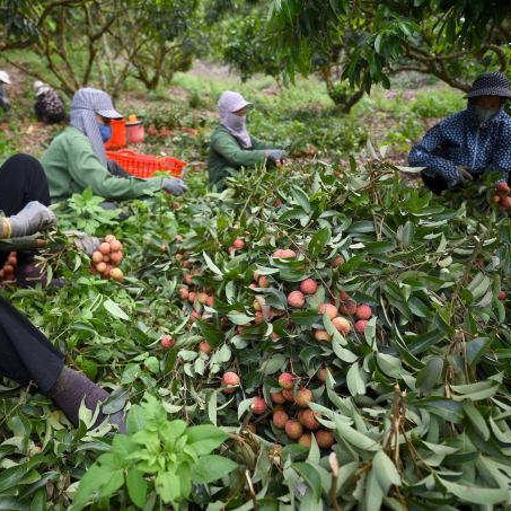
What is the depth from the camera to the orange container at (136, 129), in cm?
369.3
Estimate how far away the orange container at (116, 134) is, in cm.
329.1
